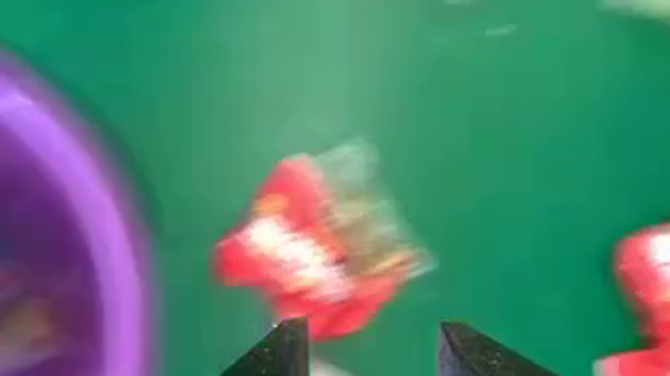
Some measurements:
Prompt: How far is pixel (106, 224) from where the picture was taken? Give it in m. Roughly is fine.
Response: It's roughly 0.17 meters from the lens.

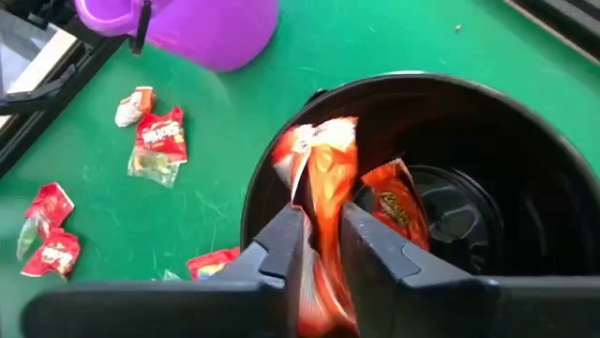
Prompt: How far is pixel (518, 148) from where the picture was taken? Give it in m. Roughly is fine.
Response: It's roughly 0.13 meters from the lens.

